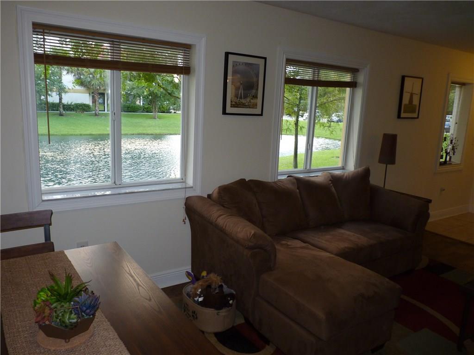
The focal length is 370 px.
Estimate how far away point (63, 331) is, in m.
1.290
